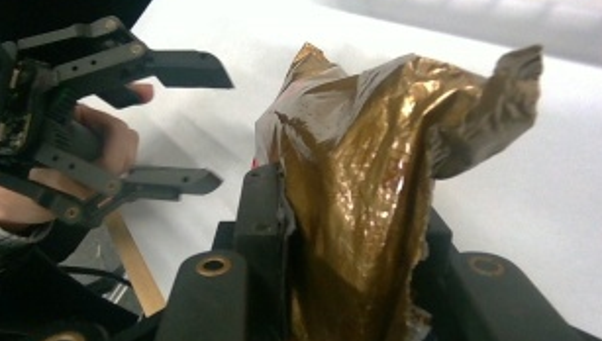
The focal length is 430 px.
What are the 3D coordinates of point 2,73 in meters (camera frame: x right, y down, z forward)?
(-0.150, -0.049, 0.207)

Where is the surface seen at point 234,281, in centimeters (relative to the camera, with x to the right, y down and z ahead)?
(-1.1, 1.8, 6.7)

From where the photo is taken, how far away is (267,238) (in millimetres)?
75

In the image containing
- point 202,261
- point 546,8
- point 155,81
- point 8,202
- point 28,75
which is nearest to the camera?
point 202,261

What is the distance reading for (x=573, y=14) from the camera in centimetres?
18.1

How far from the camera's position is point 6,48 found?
0.213 metres

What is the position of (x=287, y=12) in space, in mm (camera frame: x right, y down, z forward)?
(-10, -112, 302)

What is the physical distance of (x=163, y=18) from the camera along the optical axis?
41.7 cm

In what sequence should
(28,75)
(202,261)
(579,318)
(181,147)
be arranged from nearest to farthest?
1. (202,261)
2. (579,318)
3. (28,75)
4. (181,147)

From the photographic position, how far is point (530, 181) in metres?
0.167

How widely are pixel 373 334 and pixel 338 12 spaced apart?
0.236m

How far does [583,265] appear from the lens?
0.480ft

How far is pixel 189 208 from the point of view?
28.0 centimetres

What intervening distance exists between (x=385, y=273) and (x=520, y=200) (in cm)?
11.8

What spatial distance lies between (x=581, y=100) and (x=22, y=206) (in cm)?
29.8

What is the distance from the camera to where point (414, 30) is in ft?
0.750

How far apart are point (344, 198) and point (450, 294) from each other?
24 millimetres

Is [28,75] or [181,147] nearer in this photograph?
[28,75]

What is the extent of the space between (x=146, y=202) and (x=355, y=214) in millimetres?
270

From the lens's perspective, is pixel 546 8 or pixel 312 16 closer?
pixel 546 8

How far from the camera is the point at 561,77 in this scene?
174 mm

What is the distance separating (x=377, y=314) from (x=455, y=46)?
174 mm

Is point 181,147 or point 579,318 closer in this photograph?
point 579,318
